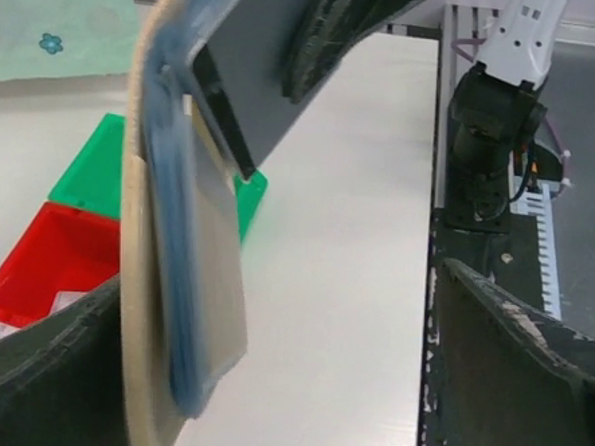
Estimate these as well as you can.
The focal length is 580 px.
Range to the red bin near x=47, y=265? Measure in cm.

Around 55.3 cm

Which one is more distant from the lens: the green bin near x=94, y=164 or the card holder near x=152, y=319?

The green bin

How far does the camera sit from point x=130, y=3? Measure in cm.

Around 60.8 cm

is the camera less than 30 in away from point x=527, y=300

Yep

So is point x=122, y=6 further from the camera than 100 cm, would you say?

Nope

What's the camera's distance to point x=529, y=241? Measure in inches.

Around 24.3 in

